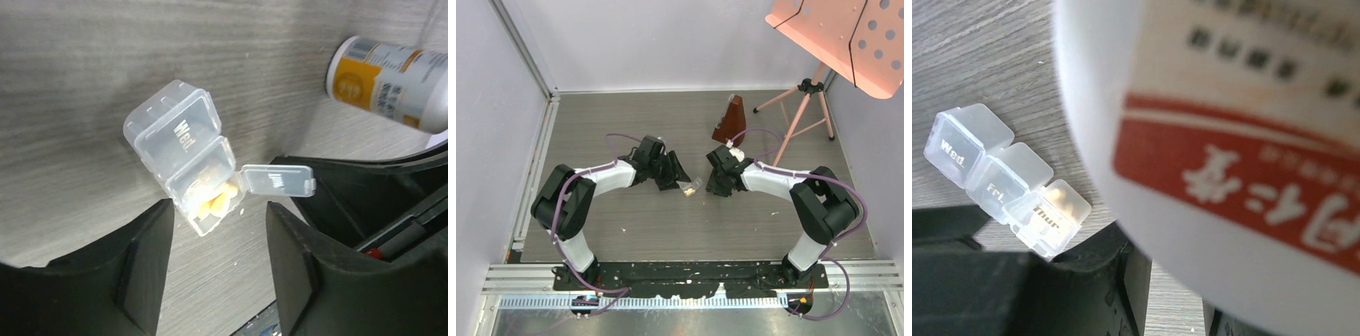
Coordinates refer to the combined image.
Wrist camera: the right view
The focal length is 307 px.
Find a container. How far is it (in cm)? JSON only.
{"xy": [1005, 180], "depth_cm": 15.3}
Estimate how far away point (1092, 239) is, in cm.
9.1
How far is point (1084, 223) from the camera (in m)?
0.184
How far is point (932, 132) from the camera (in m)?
0.152
